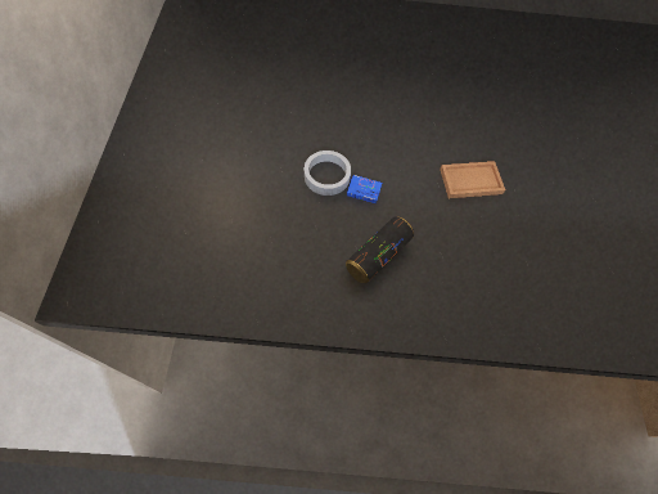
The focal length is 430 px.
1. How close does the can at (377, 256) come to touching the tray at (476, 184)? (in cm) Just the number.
13.2
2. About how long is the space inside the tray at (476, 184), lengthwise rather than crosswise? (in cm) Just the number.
10.2
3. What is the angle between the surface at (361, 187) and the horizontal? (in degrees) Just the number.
1
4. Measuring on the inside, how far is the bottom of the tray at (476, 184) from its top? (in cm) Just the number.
0.8
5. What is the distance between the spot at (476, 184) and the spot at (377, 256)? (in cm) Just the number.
29.4
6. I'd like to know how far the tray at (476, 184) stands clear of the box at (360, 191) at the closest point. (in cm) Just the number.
13.1
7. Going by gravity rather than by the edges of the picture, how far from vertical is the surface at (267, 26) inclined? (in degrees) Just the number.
90
